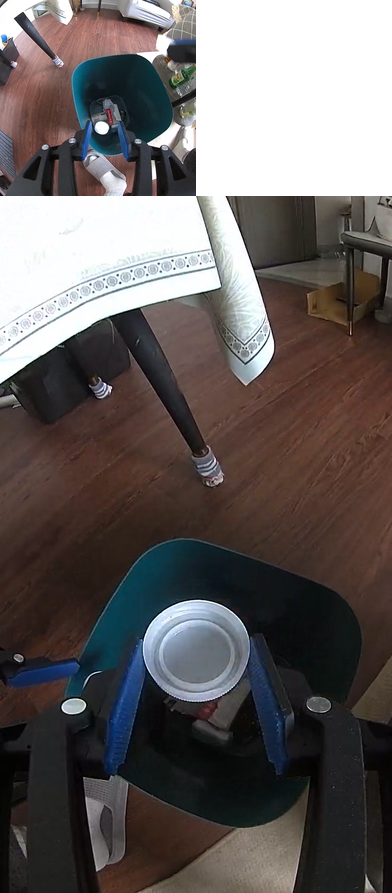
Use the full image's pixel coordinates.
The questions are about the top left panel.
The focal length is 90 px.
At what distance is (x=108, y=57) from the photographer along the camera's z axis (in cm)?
22.0

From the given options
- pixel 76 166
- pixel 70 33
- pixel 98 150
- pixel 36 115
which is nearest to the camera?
pixel 98 150

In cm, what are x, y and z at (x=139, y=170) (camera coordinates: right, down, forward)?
(2.6, 4.7, 4.2)

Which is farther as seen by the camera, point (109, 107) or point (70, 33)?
point (70, 33)

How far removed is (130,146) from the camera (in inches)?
2.75

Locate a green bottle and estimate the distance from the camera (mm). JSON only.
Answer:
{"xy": [180, 77], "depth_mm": 288}

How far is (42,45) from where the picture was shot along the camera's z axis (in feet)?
1.088

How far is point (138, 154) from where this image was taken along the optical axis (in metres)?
0.059

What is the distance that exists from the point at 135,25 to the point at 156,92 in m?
1.063

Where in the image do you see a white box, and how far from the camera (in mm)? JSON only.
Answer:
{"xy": [98, 118], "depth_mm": 430}

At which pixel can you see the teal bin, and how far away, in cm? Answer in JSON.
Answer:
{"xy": [150, 96], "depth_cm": 25.9}

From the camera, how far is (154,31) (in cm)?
80.0

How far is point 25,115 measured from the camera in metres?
0.437

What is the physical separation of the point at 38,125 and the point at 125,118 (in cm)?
46.9

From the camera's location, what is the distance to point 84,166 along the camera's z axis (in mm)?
351

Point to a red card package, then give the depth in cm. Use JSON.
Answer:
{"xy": [109, 116], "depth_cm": 40.0}

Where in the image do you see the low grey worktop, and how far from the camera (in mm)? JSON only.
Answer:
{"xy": [161, 71], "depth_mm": 402}

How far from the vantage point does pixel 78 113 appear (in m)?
0.174

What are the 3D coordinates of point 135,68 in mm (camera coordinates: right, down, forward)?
(117, -96, 269)

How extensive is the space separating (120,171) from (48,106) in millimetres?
520

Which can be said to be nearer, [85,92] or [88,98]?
[85,92]

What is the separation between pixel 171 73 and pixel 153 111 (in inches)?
13.62
